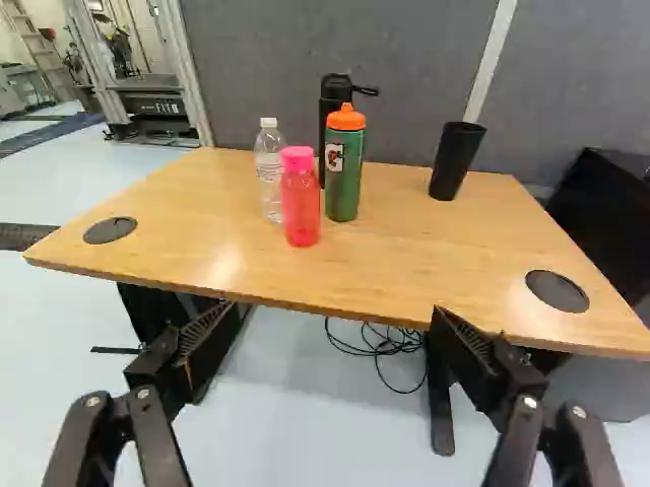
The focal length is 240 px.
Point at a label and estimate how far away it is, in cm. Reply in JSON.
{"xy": [335, 151], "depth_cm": 43.2}
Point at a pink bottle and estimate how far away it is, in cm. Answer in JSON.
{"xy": [299, 185], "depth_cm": 37.9}
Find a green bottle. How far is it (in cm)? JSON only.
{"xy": [346, 124], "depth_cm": 40.4}
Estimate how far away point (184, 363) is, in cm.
11.6
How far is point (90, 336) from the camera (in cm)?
98.9
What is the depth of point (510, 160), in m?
0.762
